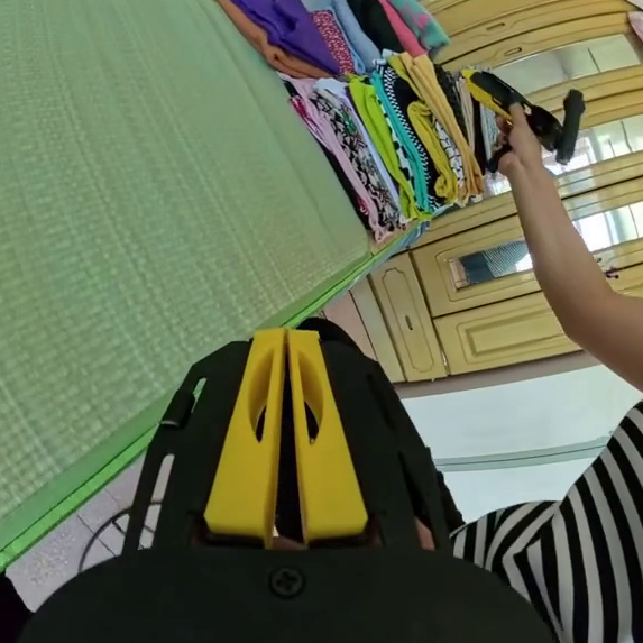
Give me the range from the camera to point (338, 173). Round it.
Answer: Point (338, 173) sits about 1.02 m away.
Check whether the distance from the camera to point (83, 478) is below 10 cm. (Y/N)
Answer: N
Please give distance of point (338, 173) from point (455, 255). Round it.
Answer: The distance is about 1.45 m.
